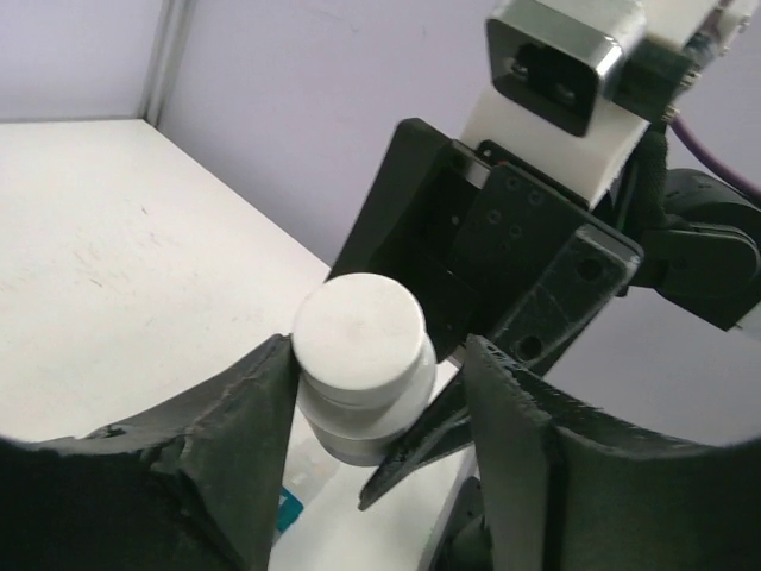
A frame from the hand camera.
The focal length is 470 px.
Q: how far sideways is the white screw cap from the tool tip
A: 0.006m left
